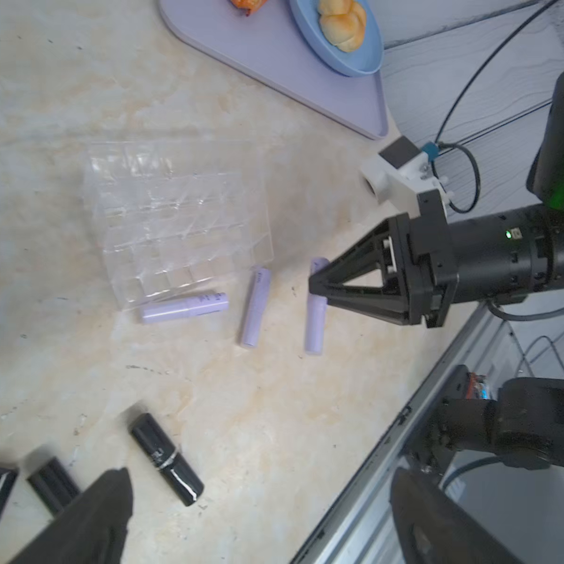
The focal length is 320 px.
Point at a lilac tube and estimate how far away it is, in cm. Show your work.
Pixel: (262, 277)
Endpoints: (248, 347), (265, 267)
Size in pixels = √((265 − 248)² + (347 − 267)²) = 82 px
Real size ≈ 7.9 cm
Depth = focal length × real size / size in pixels = 320 × 7.9 / 82 = 30.8 cm
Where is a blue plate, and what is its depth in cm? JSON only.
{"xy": [359, 63], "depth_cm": 50.3}
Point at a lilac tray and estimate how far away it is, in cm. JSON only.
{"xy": [258, 43], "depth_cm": 40.9}
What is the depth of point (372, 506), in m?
0.354
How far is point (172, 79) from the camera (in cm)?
33.6
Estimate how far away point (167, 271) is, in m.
0.289
